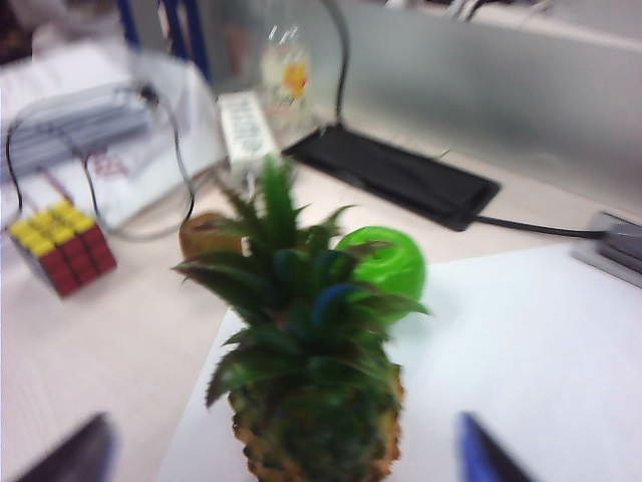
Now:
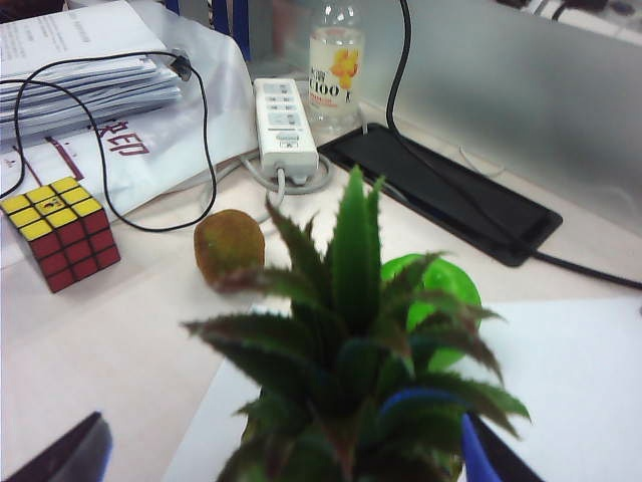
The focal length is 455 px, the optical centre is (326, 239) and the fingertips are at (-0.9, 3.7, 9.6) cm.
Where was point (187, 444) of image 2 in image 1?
[192, 404]
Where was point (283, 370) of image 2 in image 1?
[241, 289]
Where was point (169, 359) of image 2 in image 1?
[170, 339]
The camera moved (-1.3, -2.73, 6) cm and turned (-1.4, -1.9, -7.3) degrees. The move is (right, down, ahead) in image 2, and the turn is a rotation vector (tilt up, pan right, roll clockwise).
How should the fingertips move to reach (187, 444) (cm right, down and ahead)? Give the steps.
In image 1: (192, 404)
Lens distortion: small
Corrected for the turn = (192, 404) rotated by (1.4, 1.9, 7.3) degrees = (190, 373)
Parallax in y = 373 - 444 = -71 px
Pixels from centre = 373 - 239 = 134 px
Depth = (focal length * move down - pixels from centre * move ahead) / parallax = (455 * (-2.73) - 134 * 6) / (-71) = (-1242.15 - 804) / (-71) = -2046.15 / (-71) = 28.8 cm
Right of the camera = (x - centre x) * depth / focal length = (187 - 326) * 28.8 / 455 = -8.8 cm
Down from the camera = (y - centre y) * depth / focal length = (444 - 239) * 28.8 / 455 = 13.0 cm
From the fingertips = (right, down, depth) - fingertips = (-8.8, 13.0, 28.8) - (-0.9, 3.7, 9.6) = (-7.9, 9.3, 19.2) cm
If I closed now, would that point be between the fingertips? no
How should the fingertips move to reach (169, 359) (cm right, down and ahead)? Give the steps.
In image 1: (170, 339)
Lens distortion: small
Corrected for the turn = (170, 339) rotated by (1.4, 1.9, 7.3) degrees = (177, 307)
Parallax in y = 307 - 359 = -52 px
Pixels from centre = 307 - 239 = 68 px
Depth = (focal length * move down - pixels from centre * move ahead) / parallax = (455 * (-2.73) - 68 * 6) / (-52) = (-1242.15 - 408) / (-52) = -1650.15 / (-52) = 31.7 cm
Right of the camera = (x - centre x) * depth / focal length = (169 - 326) * 31.7 / 455 = -10.9 cm
Down from the camera = (y - centre y) * depth / focal length = (359 - 239) * 31.7 / 455 = 8.4 cm
From the fingertips = (right, down, depth) - fingertips = (-10.9, 8.4, 31.7) - (-0.9, 3.7, 9.6) = (-10.0, 4.7, 22.1) cm
If I closed now, would that point be between the fingertips? no
